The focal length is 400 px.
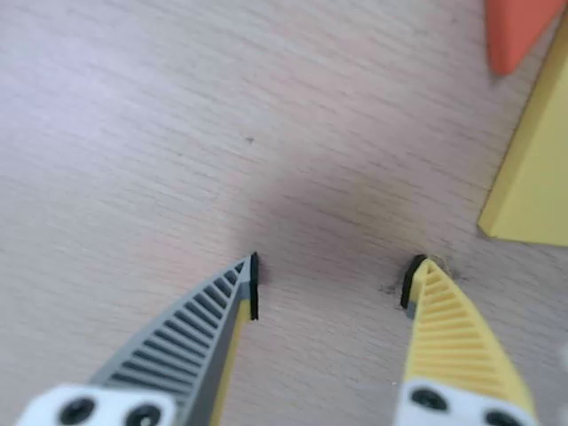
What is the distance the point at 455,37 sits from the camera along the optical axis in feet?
0.275

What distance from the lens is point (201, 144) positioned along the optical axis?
0.095m

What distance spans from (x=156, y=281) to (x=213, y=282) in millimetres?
22

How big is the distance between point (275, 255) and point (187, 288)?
0.028 metres

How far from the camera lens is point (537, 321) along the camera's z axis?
12.5cm

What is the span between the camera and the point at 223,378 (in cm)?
8.9

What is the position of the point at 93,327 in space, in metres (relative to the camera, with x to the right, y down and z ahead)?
(-0.056, 0.037, 0.125)

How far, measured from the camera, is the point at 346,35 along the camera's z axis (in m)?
0.083

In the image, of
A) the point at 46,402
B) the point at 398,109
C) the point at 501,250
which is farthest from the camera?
the point at 501,250

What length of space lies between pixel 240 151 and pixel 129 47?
3.2 cm

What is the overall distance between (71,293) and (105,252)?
0.77 inches

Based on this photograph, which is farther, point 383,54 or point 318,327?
point 318,327

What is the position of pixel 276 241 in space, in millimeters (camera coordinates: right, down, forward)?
(1, 9, 109)

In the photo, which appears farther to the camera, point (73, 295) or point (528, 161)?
point (73, 295)

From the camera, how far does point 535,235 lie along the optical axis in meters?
0.102

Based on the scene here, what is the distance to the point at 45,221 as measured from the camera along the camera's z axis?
105 millimetres

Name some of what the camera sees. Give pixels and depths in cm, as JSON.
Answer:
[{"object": "yellow triangle", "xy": [532, 177], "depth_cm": 9.4}]

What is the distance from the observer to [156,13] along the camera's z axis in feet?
0.267
